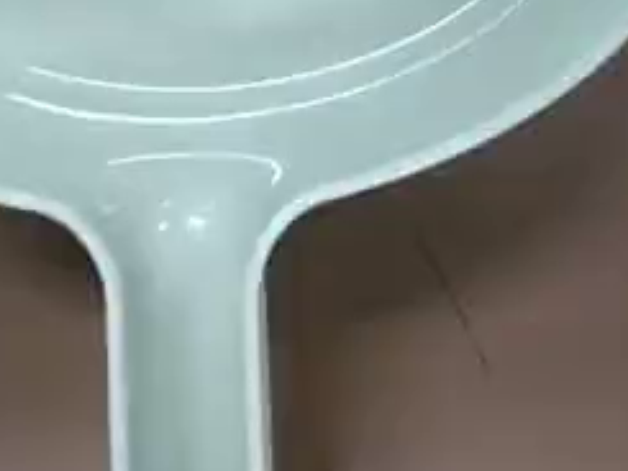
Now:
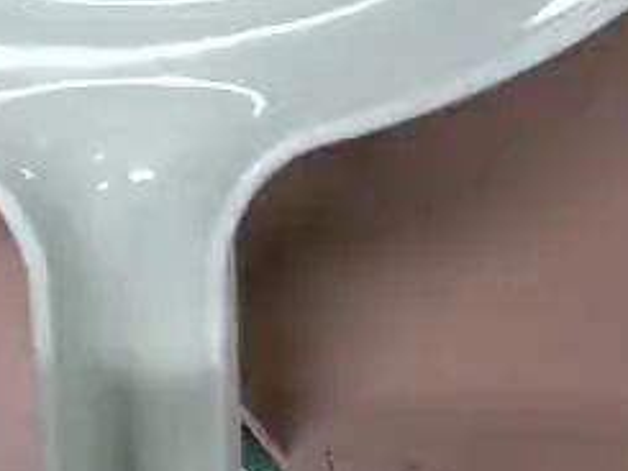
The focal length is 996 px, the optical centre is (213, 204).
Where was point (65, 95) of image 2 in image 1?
moved
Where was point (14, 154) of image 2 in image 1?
moved
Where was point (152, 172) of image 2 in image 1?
moved
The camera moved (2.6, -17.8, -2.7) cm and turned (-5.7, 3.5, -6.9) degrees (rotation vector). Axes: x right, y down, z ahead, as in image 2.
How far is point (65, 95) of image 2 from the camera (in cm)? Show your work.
In image 1: it moved, so can't triangulate
Depth ~ 16.8 cm
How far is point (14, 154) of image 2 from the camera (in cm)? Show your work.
In image 1: it moved, so can't triangulate
Depth ~ 15.7 cm
